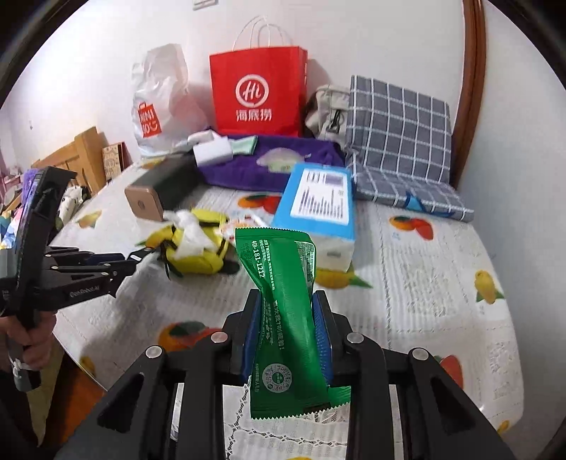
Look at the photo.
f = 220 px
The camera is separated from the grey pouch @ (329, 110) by 0.46 metres.
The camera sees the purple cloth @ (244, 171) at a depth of 0.36 metres.
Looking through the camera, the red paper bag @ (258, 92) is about 0.44 metres away.
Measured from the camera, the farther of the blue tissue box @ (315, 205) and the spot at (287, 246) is the blue tissue box @ (315, 205).
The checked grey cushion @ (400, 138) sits 0.40 metres from the camera.
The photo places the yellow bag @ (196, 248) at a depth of 0.22 metres.
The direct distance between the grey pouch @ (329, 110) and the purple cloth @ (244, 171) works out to 0.28 metres.
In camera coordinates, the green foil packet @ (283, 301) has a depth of 0.11 metres.
